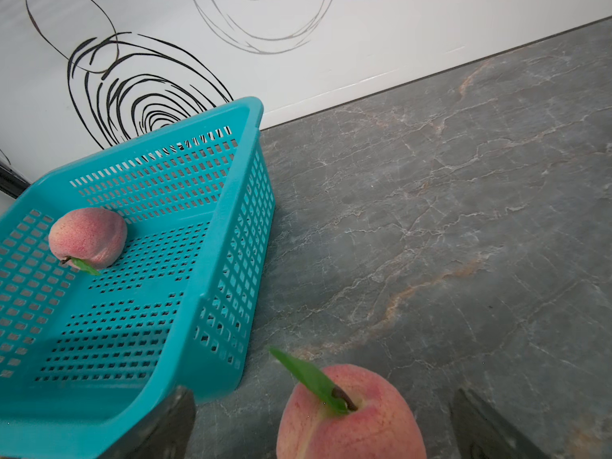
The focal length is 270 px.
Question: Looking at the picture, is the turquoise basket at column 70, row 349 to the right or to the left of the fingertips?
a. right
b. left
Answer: b.

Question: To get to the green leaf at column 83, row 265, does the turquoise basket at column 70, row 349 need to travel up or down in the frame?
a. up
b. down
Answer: a.

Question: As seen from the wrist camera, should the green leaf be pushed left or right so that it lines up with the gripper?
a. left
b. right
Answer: b.

